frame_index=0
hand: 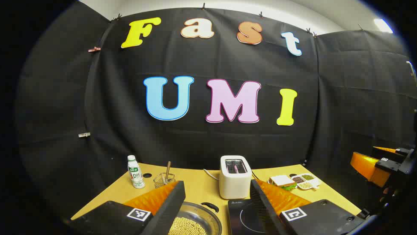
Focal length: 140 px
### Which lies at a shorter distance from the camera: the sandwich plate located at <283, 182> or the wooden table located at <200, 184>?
The sandwich plate

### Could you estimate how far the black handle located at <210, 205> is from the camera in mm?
About 464 millimetres

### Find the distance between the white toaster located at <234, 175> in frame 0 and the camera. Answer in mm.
About 481 millimetres

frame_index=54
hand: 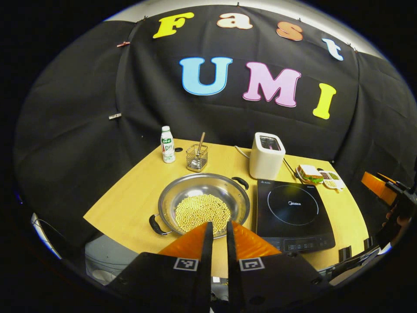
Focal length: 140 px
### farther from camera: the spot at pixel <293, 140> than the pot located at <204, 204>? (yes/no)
Yes

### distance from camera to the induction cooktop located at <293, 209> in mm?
About 355 millimetres

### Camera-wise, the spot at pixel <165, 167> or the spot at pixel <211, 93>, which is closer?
The spot at pixel <165, 167>

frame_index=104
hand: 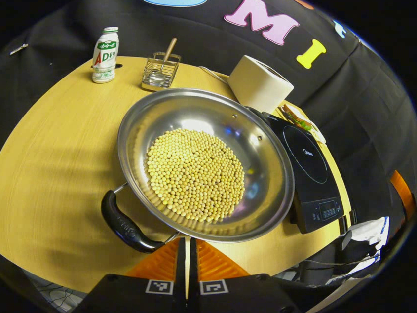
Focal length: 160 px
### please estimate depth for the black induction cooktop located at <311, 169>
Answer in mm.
About 341 millimetres

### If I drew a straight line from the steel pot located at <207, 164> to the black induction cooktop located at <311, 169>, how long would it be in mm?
About 276 millimetres

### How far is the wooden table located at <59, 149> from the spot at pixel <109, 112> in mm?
About 136 millimetres

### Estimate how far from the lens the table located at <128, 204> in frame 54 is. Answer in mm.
About 432 millimetres

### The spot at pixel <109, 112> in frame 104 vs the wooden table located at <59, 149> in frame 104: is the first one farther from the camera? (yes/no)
Yes

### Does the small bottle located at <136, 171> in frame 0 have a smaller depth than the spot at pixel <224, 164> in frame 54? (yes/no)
Yes

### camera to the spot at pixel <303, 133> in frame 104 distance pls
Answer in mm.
About 447 millimetres

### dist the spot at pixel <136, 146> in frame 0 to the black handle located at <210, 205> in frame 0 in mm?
About 661 millimetres

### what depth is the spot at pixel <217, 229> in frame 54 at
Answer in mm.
About 357 millimetres

